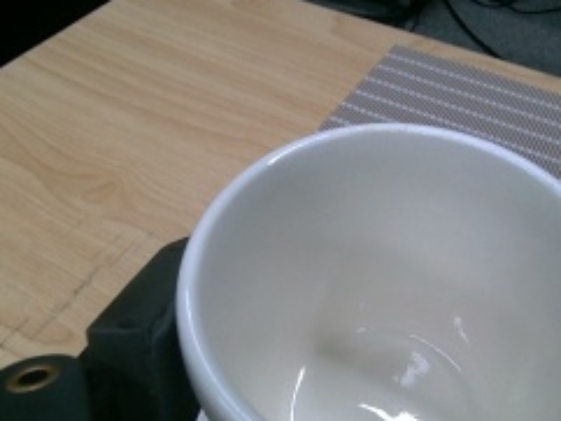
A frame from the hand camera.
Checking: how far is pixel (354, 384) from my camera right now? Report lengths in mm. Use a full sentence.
The distance between the lens and pixel (354, 384) is 106 millimeters.
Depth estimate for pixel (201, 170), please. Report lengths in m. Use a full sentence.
In this image, the depth of pixel (201, 170) is roughly 0.249 meters.
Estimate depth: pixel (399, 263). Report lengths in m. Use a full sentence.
Pixel (399, 263) appears at a camera distance of 0.106 meters.
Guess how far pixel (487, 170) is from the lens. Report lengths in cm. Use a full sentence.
The z-distance from the camera to pixel (487, 170) is 8.8 centimeters.
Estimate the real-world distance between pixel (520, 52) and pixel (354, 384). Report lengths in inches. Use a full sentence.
As the crow flies, pixel (520, 52) to pixel (354, 384) is 59.1 inches.
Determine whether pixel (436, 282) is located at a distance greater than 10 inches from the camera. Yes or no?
No
